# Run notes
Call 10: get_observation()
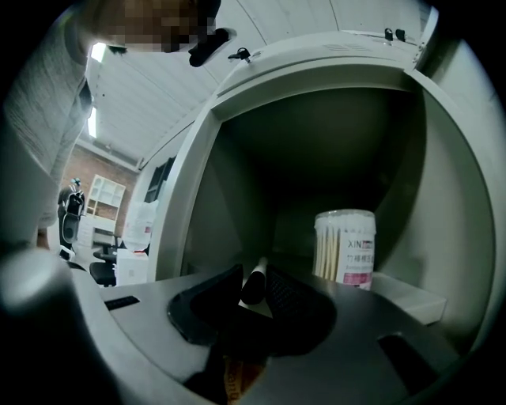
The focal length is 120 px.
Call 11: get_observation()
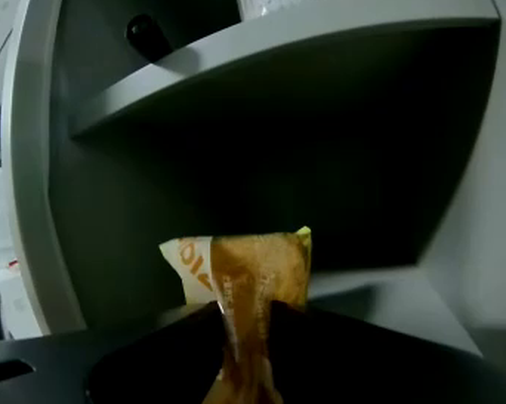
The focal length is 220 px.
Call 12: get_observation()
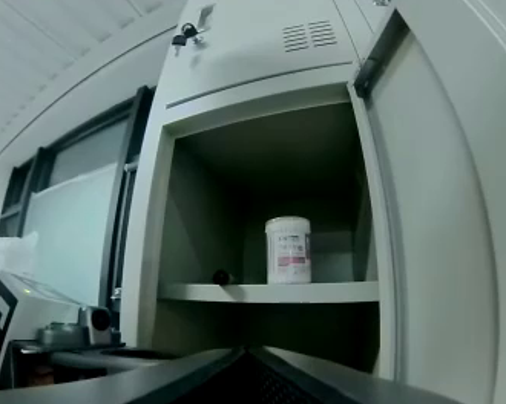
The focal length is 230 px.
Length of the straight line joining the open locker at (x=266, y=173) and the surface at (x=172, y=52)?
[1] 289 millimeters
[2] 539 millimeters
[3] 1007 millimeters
[1] 289 millimeters
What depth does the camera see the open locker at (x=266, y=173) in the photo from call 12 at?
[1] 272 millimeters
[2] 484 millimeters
[2] 484 millimeters
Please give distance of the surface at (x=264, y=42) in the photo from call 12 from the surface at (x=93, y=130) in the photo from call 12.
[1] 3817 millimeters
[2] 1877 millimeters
[2] 1877 millimeters
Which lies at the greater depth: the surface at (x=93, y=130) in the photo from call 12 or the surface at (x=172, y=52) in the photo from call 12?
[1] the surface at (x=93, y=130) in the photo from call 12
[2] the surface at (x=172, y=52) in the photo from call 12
[1] the surface at (x=93, y=130) in the photo from call 12
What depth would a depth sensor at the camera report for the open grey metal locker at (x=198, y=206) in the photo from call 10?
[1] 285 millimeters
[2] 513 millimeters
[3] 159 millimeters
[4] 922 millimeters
[3] 159 millimeters
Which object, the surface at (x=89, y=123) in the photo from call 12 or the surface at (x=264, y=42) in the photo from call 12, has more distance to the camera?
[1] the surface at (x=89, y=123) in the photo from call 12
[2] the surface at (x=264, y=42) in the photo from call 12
[1] the surface at (x=89, y=123) in the photo from call 12
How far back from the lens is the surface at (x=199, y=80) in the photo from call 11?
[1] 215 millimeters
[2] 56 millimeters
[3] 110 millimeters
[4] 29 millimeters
[3] 110 millimeters
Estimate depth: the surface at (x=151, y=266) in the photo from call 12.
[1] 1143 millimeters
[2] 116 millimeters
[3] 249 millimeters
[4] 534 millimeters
[3] 249 millimeters
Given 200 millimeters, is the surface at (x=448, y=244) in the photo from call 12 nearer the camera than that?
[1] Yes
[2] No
[1] Yes
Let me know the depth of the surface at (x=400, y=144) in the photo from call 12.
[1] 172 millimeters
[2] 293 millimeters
[1] 172 millimeters
